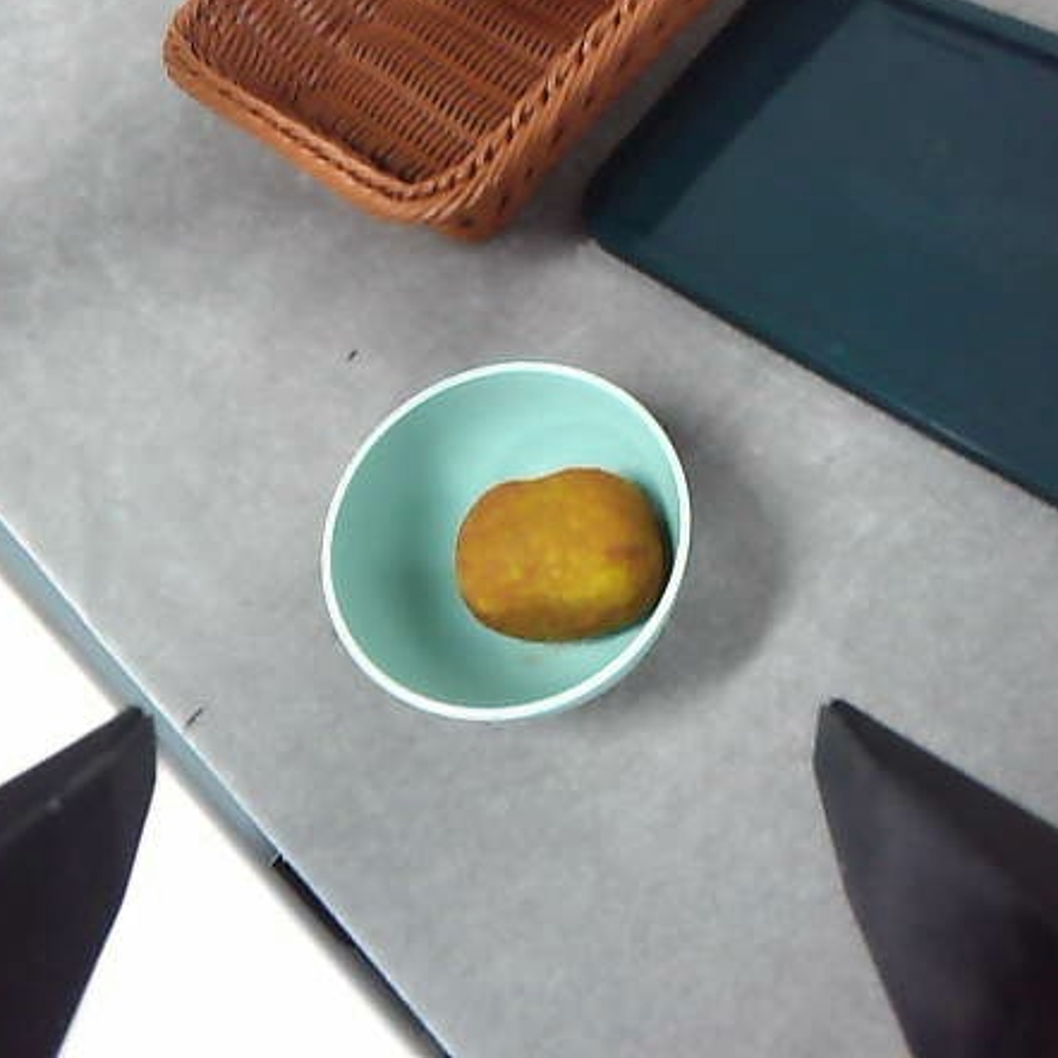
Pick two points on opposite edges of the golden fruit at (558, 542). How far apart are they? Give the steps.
Actual size ≈ 5.5 cm
Edges: (545, 475), (578, 639)
Size in the image = √((578 − 545)² + (639 − 475)²) = 167 px
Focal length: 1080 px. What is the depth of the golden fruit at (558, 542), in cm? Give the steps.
Distance = focal length × actual size ÷ size in the image = 1080 × 5.5 ÷ 167 = 35.6 cm
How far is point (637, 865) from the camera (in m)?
0.34
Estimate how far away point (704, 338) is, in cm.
41.1
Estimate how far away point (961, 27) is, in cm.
42.9
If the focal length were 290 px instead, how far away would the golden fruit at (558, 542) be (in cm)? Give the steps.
Distance = focal length × actual size ÷ size in the image = 290 × 5.5 ÷ 167 = 9.6 cm
